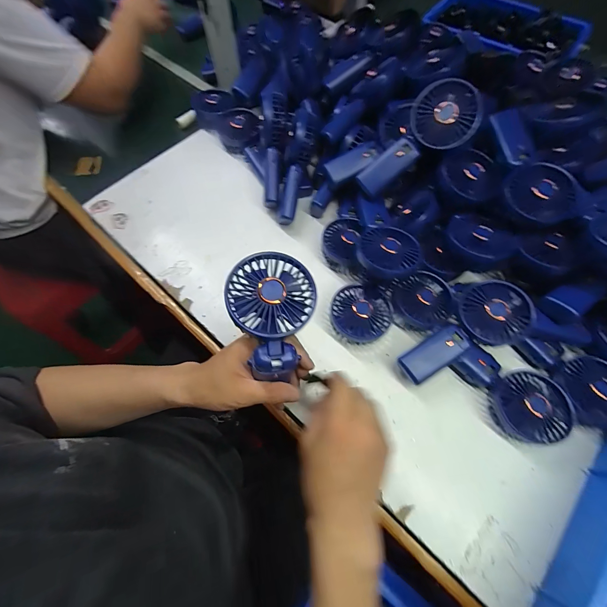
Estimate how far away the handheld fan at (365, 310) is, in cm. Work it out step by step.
Edge pixels: (329, 314), (392, 314)
True size ≈ 9.0 cm
Size in the image = 392 - 329 = 63 px
Focal length ≈ 300 px
Distance from the camera = focal length × true size / size in the image = 300 × 9.0 / 63 = 42.9 cm
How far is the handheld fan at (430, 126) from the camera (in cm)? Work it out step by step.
Edge pixels: (470, 83), (372, 197)
True size ≈ 21.4 cm
Size in the image = √((470 - 372)² + (197 - 83)²) = 150 px
Distance from the camera = focal length × true size / size in the image = 300 × 21.4 / 150 = 42.8 cm
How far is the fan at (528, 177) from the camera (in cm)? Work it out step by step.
Edge pixels: (517, 109), (533, 229)
True size ≈ 16.8 cm
Size in the image = √((533 - 517)² + (229 - 109)²) = 121 px
Distance from the camera = focal length × true size / size in the image = 300 × 16.8 / 121 = 41.7 cm
